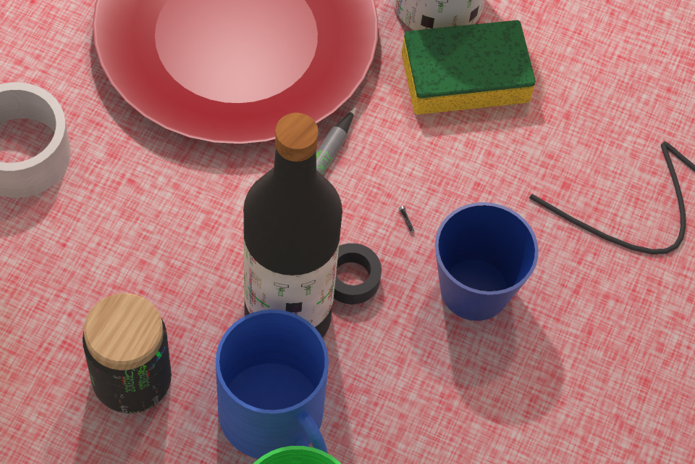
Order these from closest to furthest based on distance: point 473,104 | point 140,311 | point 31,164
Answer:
point 140,311
point 31,164
point 473,104

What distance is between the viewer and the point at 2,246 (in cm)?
138.3

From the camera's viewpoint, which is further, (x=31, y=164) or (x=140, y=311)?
(x=31, y=164)

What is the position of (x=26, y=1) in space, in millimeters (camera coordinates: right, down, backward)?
(-308, -221, -1508)

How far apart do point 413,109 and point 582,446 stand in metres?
0.356

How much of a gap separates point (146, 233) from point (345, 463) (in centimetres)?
27.6

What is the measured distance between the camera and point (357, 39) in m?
1.487

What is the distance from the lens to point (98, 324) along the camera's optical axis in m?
1.239

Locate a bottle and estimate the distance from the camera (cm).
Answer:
(292,230), 117.2 cm

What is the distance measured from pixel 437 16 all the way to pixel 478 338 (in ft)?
1.042

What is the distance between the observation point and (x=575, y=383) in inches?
53.18

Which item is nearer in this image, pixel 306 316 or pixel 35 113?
pixel 306 316

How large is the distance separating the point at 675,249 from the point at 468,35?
27.7 cm

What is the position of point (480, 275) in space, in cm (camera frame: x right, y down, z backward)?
(11.8, 3.9, -139.1)

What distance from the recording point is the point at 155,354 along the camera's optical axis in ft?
4.078

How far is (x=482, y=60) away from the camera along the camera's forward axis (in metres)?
1.462

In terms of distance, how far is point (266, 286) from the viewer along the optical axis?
1.246m

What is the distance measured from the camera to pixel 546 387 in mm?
1348
